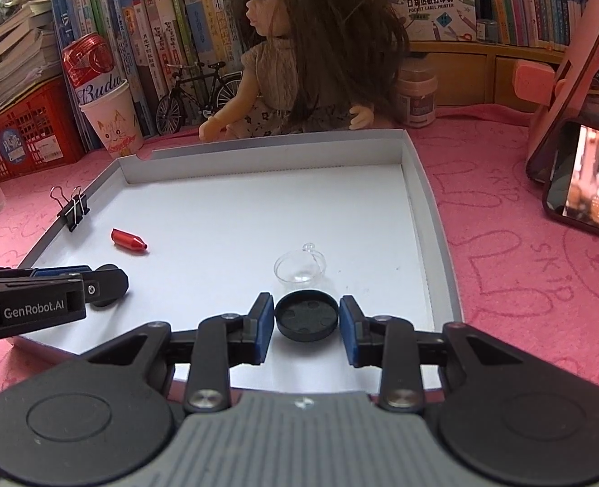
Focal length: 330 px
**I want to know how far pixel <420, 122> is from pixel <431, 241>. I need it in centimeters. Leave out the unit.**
21.6

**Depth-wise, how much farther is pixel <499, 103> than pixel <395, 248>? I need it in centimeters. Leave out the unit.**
13.6

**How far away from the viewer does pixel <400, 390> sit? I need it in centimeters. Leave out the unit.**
6.1

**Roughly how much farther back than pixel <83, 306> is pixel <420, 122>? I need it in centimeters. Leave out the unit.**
20.7

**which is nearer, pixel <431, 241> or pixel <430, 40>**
pixel <431, 241>

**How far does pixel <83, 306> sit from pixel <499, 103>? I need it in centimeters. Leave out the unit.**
46.8

